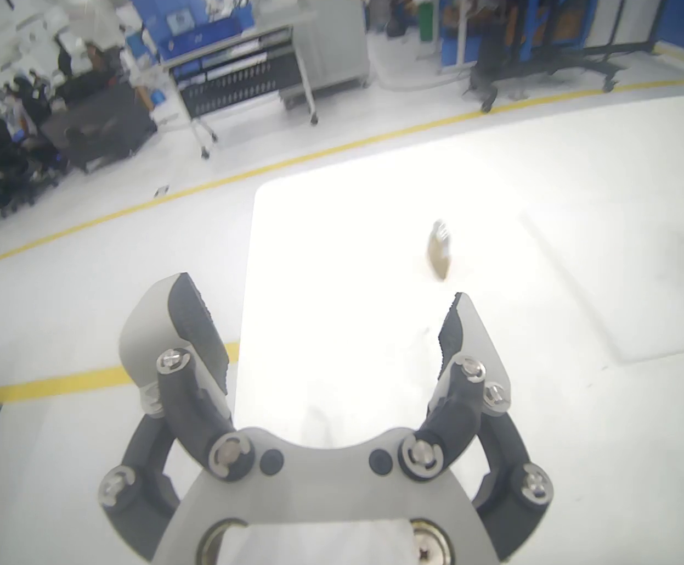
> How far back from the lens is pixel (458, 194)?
0.39 meters
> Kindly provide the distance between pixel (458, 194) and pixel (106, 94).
3.86 meters
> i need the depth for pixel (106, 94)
2.47 meters
